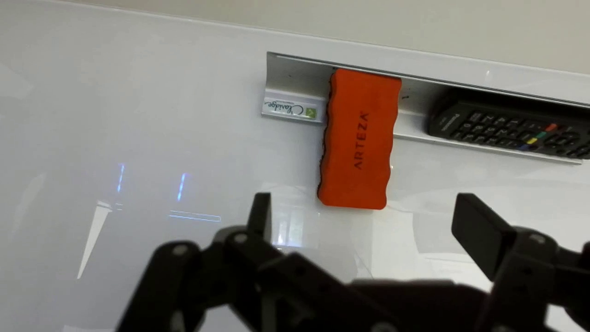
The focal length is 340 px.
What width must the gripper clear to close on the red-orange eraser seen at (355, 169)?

Approximately 0.056 meters.

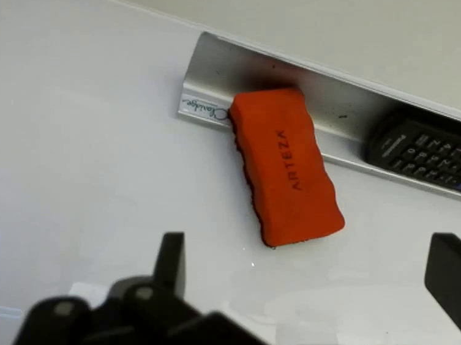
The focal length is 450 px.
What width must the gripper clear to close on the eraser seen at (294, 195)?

Approximately 0.054 meters.

